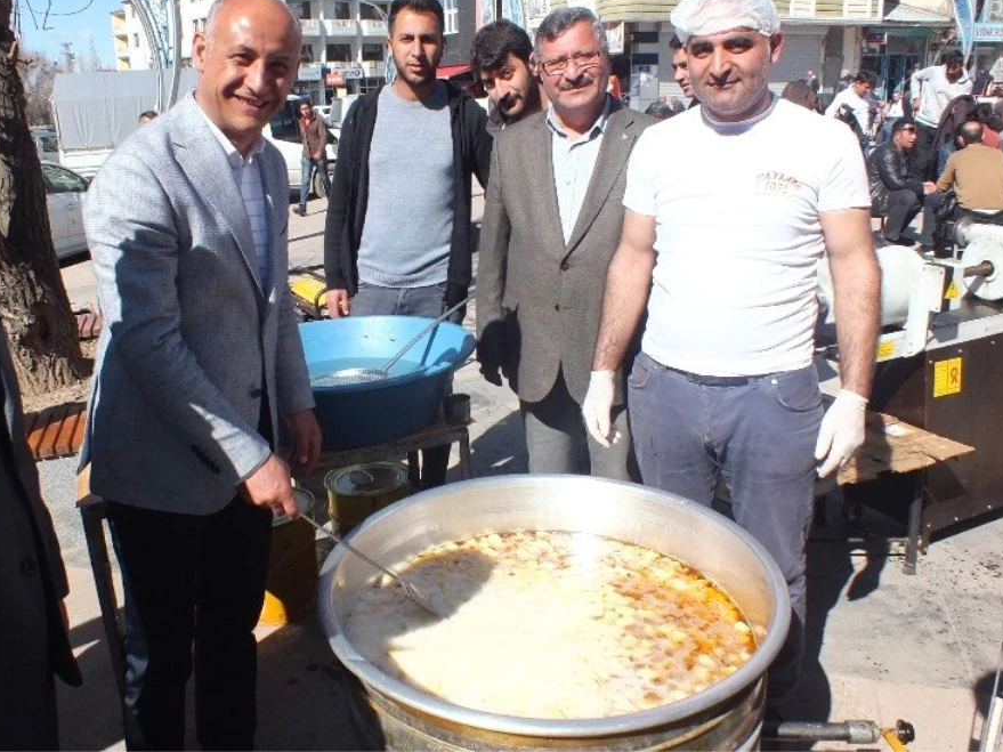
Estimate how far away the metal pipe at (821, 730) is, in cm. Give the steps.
Opposite edges: (762, 732), (881, 732)
Physical size ≈ 30.1 cm
Size in the image = 881 - 762 = 119 px
Focal length ≈ 840 px
Distance = focal length × physical size / size in the image = 840 × 30.1 / 119 = 212.5 cm
